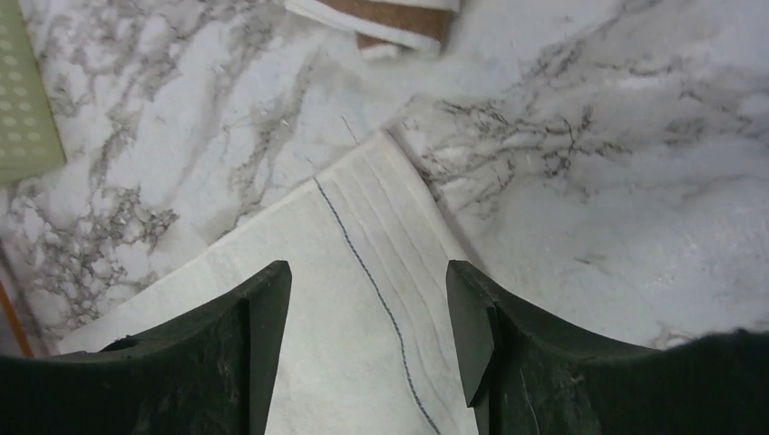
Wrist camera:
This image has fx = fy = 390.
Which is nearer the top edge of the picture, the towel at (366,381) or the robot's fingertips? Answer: The robot's fingertips are nearer the top of the picture than the towel at (366,381).
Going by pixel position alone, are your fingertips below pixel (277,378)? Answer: No.
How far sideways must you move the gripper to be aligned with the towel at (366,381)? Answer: Close to 0.008 m left.
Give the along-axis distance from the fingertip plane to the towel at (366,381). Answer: Around 0.012 m forward.
